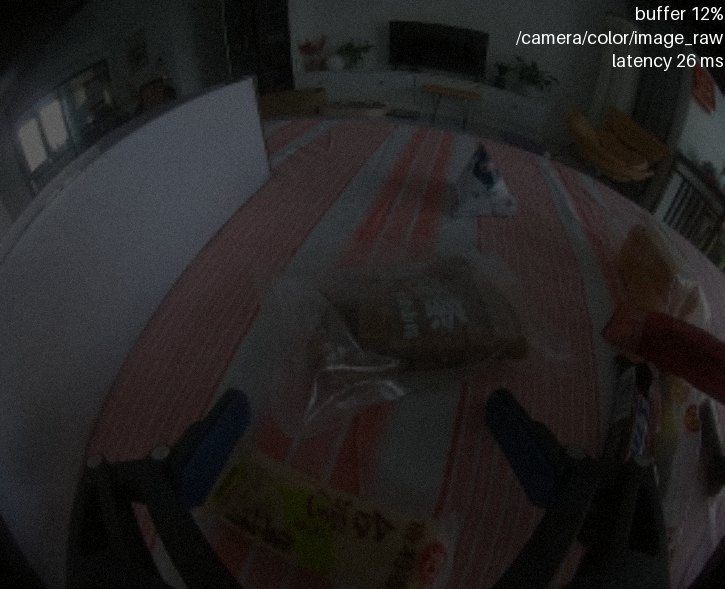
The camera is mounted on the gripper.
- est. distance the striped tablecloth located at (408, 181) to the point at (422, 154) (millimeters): 71
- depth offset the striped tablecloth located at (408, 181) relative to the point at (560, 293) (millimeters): 72
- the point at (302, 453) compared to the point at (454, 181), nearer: point at (302, 453)
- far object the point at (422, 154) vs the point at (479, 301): point at (422, 154)
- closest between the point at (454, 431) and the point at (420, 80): point at (454, 431)
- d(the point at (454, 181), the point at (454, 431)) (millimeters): 209
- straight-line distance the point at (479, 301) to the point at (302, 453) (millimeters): 99
